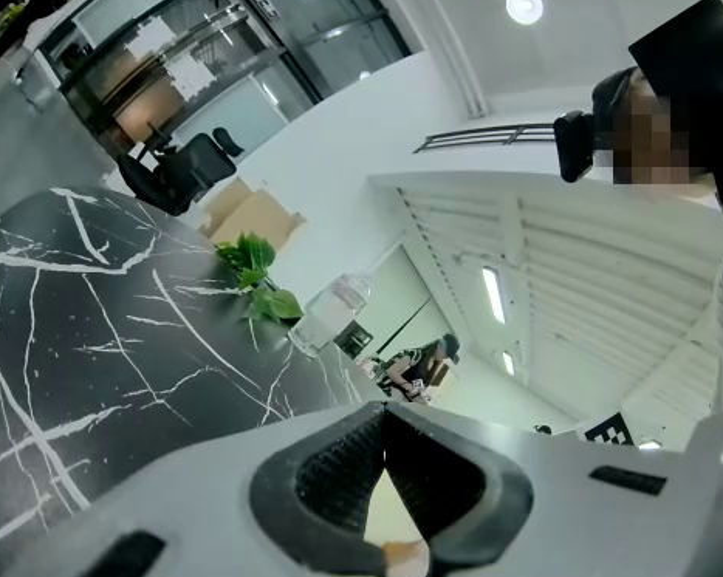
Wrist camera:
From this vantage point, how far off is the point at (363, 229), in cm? Along the camera's viewing axis, the point at (363, 229) is 353.2 centimetres out.
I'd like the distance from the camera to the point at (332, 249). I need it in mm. The depth of the point at (332, 249) is 3434 millimetres.
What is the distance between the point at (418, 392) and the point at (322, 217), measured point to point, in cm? The 3D distance between the point at (418, 392) and the point at (322, 217) comes to 255.6 centimetres.
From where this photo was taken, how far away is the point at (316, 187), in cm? The point at (316, 187) is at a depth of 301.1 centimetres.
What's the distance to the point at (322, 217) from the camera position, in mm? From where the picture was taken, the point at (322, 217) is about 3203 millimetres away.
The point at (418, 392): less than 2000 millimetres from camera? yes
